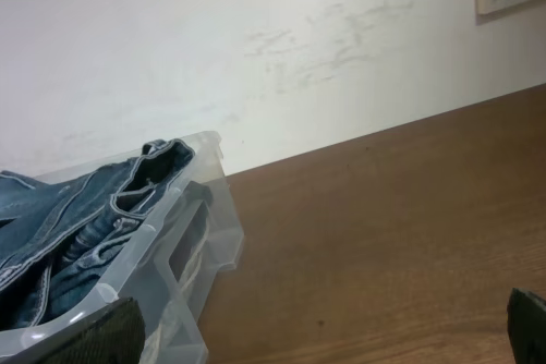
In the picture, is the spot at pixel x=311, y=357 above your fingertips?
No
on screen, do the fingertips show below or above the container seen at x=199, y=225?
Below
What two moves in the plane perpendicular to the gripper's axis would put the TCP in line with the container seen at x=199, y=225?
4.5in left, 4.5in down
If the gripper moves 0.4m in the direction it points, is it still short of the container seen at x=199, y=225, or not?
No
